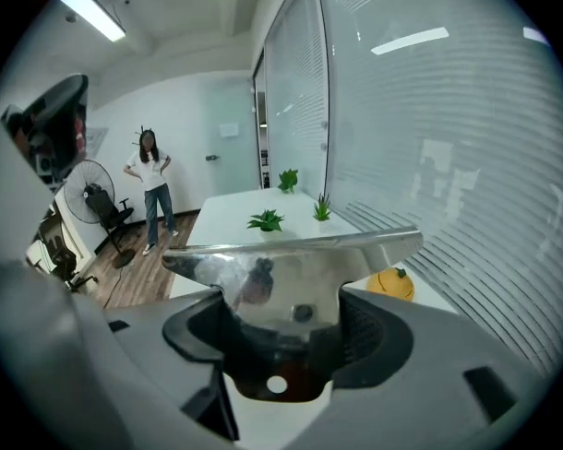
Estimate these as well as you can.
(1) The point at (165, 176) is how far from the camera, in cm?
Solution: about 199.5 cm
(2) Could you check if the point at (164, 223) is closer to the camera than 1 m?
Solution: no
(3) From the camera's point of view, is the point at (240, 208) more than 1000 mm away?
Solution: no
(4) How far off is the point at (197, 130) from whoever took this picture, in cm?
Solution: about 182.5 cm
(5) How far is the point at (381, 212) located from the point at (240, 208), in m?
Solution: about 0.582 m
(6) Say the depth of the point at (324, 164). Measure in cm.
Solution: about 60.7 cm
